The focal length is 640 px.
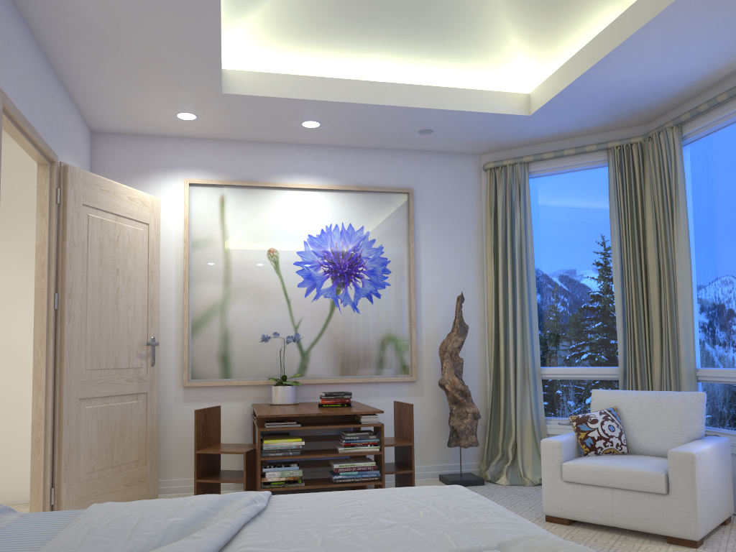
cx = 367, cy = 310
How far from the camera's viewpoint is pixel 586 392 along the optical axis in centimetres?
454

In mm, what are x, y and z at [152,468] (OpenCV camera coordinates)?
(-1406, 1034, 4143)

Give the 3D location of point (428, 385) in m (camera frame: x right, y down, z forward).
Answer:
(0.45, 0.57, 4.80)

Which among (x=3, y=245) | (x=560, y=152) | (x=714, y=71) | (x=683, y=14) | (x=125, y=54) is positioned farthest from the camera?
(x=560, y=152)

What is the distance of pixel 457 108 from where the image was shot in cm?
411

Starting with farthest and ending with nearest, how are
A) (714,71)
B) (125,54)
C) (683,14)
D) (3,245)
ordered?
(3,245)
(714,71)
(125,54)
(683,14)

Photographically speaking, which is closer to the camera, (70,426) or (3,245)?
(70,426)

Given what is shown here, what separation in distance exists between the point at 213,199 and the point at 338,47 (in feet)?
4.56

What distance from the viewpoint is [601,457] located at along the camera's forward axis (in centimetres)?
345

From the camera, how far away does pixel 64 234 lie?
351cm

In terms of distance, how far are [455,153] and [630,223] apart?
4.67 ft

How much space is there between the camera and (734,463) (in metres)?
3.65

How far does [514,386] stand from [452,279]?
934 mm

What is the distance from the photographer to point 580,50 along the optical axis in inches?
143

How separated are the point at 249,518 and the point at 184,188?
3430 millimetres

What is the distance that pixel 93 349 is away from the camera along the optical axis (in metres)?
3.67

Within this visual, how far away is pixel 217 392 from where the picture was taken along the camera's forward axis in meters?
4.47

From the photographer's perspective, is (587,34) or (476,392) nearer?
(587,34)

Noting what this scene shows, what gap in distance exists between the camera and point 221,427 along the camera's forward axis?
4456 millimetres

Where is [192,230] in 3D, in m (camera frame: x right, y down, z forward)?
(-1.24, -0.56, 4.50)

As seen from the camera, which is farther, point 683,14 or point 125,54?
point 125,54

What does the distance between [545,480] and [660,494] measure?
0.60 meters

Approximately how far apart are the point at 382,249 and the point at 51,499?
271 cm
